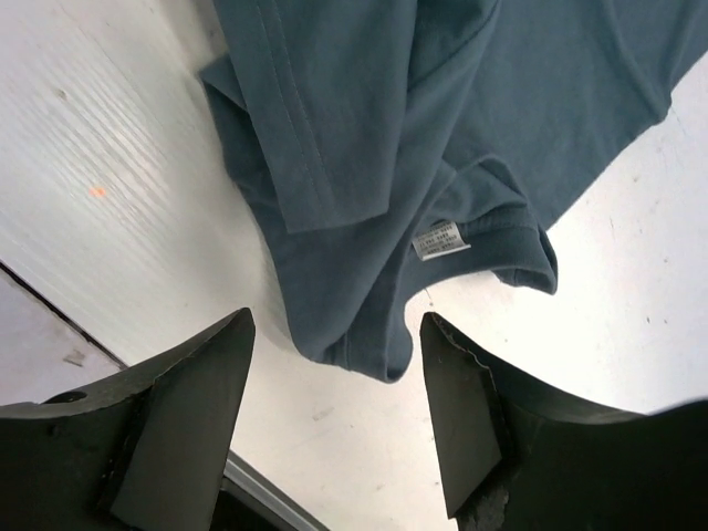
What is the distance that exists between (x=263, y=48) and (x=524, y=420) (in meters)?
0.15

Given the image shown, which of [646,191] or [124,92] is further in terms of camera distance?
[646,191]

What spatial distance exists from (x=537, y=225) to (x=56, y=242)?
0.23 m

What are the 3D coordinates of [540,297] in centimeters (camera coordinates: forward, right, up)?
(29.7, 12.8, -1.7)

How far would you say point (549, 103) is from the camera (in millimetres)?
237

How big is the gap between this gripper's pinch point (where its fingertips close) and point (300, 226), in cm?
4.6

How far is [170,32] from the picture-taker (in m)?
0.17

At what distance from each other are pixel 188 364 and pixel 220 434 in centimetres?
3.0

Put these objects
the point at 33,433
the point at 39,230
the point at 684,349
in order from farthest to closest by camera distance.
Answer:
the point at 684,349, the point at 39,230, the point at 33,433

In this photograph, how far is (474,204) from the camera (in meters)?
0.23

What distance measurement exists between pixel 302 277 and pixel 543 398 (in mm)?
153

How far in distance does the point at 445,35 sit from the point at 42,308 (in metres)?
0.21

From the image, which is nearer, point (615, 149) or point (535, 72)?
point (535, 72)

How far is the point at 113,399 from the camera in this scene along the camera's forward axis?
0.07 metres

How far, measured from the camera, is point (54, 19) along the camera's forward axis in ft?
0.53

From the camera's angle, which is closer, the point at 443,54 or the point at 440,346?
the point at 440,346

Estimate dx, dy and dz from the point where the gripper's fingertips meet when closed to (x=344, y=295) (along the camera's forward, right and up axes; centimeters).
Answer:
(6.1, 0.2, 0.5)

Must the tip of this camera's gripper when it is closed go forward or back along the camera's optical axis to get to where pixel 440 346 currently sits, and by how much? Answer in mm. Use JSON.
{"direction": "back", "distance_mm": 32}

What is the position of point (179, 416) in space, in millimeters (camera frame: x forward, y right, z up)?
(87, -35, -29)

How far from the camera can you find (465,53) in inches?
6.29

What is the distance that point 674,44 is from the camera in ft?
0.80

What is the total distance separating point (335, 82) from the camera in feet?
0.53

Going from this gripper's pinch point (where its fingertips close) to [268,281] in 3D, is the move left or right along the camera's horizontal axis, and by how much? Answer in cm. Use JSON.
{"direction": "left", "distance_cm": 4.0}

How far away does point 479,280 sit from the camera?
0.902 ft

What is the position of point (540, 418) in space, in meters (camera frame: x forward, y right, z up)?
(0.059, 0.026, -0.020)

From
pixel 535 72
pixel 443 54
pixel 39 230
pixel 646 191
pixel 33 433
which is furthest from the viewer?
pixel 646 191

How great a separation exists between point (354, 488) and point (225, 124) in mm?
266
